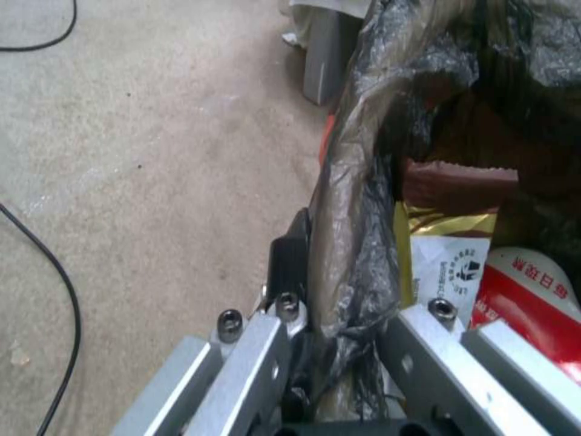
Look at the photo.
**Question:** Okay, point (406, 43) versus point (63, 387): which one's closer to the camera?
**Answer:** Should be point (406, 43).

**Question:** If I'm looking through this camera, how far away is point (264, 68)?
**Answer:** Roughly 78.2 centimetres from the viewpoint.

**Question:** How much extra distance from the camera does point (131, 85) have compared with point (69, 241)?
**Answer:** About 20.9 centimetres further away.

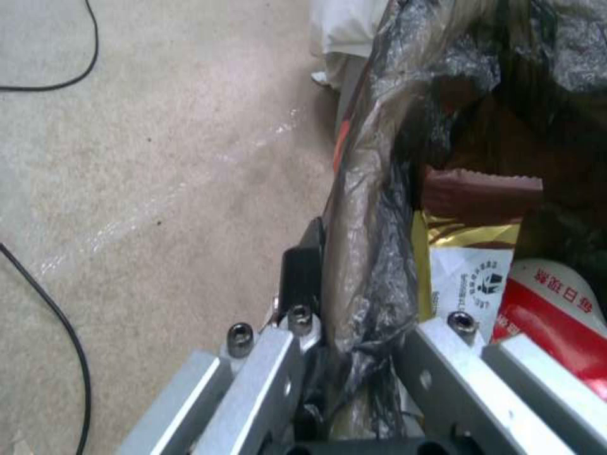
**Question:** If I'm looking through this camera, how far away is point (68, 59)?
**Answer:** Roughly 73.3 centimetres from the viewpoint.

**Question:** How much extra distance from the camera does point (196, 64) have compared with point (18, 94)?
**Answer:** About 16.3 centimetres further away.

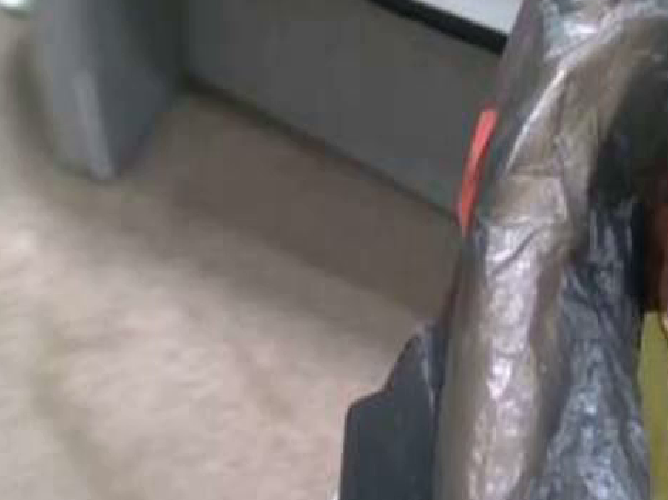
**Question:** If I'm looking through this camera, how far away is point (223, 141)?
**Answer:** Roughly 71.8 centimetres from the viewpoint.

